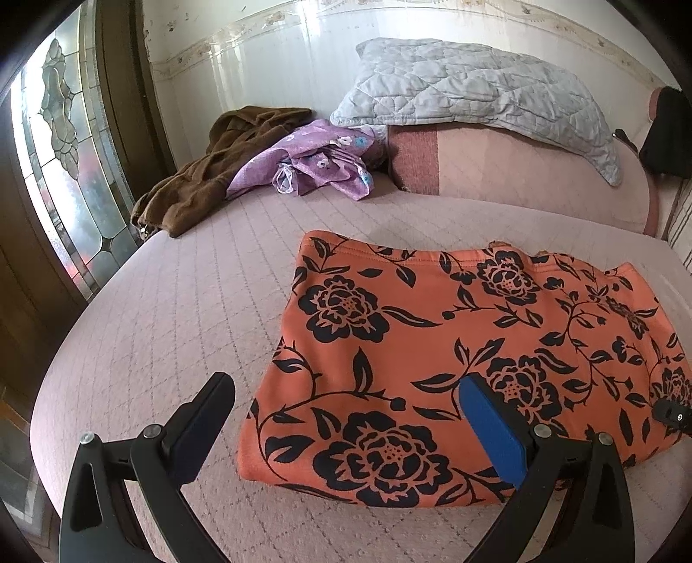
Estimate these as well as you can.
What's the camera's distance to the spot at pixel (224,279)? No need to be exact. Answer: 12 in
What's the camera's distance to the spot at pixel (414,457)? No need to be exact. Answer: 5 in
What's the camera's distance to the spot at pixel (295,186)? No need to be exact. Answer: 17 in
What's the camera's distance to the spot at pixel (264,286)? No need to be exact. Answer: 12 in
What's the camera's distance to the spot at pixel (402,218)? No need to be exact. Answer: 15 in
What's the camera's distance to the spot at pixel (511,319)? No need to be exact. Answer: 8 in
What's the depth of the spot at pixel (436,98) in this frame? No need to be exact. Answer: 13 in
